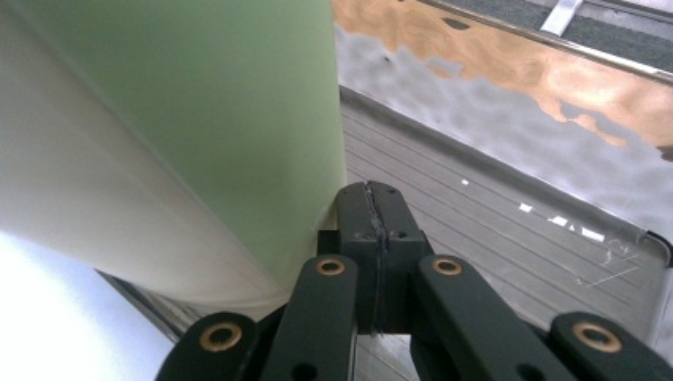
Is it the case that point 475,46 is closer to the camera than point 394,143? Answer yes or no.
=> yes
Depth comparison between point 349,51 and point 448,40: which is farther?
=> point 349,51
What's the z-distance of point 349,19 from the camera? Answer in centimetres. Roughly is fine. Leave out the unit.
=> 18
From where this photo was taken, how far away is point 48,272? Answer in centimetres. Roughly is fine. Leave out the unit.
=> 18
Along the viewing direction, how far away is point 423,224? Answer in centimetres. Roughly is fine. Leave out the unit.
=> 17
